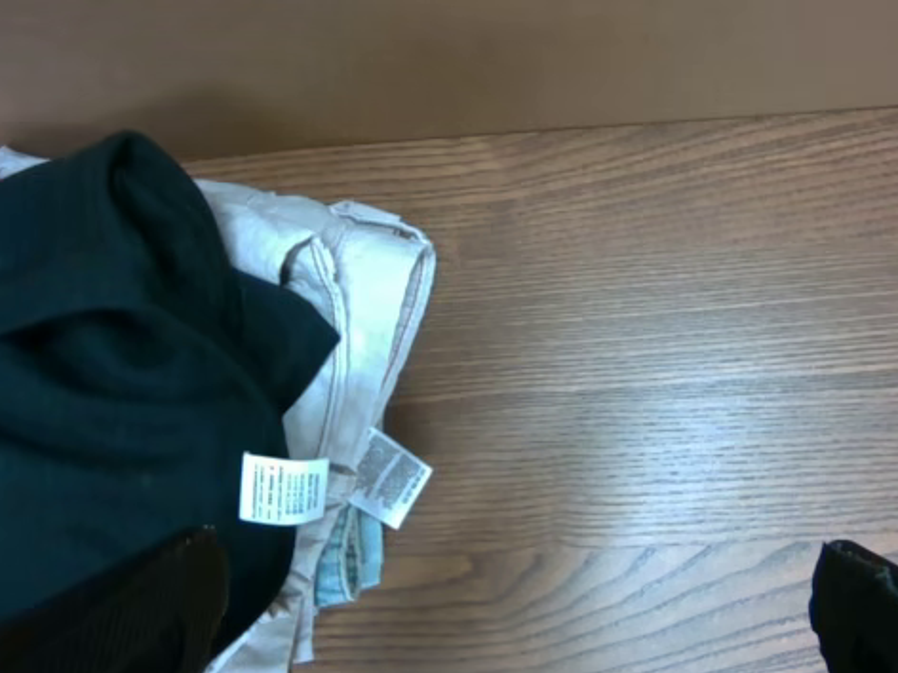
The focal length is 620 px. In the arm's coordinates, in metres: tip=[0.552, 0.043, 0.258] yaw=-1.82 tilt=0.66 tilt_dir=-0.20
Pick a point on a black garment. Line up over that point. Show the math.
Black garment: at (117, 362)
Going straight down, the gripper lands at: (534, 496)
Offset right in the image ≈ -0.150 m
Offset up in the image ≈ 0.051 m
Image right, in the arm's axes = (cos(yaw), sin(yaw)) = (cos(-1.82), sin(-1.82)) = (-0.247, -0.969)
Image up, in the arm's axes = (-sin(yaw), cos(yaw)) = (0.969, -0.247)
Move = offset right * image right + offset up * image up = -0.150 * (-0.247, -0.969) + 0.051 * (0.969, -0.247) = (0.086, 0.133) m
Target = tip + move = (0.552, 0.043) + (0.086, 0.133) = (0.638, 0.176) m
Distance to move = sqrt(0.086^2 + 0.133^2) = 0.158 m
Lined up before the move (within 0.02 m)? 0.158 >= 0.02, so no
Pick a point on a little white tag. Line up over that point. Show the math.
Little white tag: at (282, 500)
Going straight down, the gripper lands at: (534, 496)
Offset right in the image ≈ -0.095 m
Offset up in the image ≈ 0.002 m
Image right, in the arm's axes = (cos(yaw), sin(yaw)) = (cos(-1.82), sin(-1.82)) = (-0.247, -0.969)
Image up, in the arm's axes = (-sin(yaw), cos(yaw)) = (0.969, -0.247)
Move = offset right * image right + offset up * image up = -0.095 * (-0.247, -0.969) + 0.002 * (0.969, -0.247) = (0.025, 0.092) m
Target = tip + move = (0.552, 0.043) + (0.025, 0.092) = (0.577, 0.135) m
Distance to move = sqrt(0.025^2 + 0.092^2) = 0.095 m
Lined up before the move (within 0.02 m)? 0.095 >= 0.02, so no
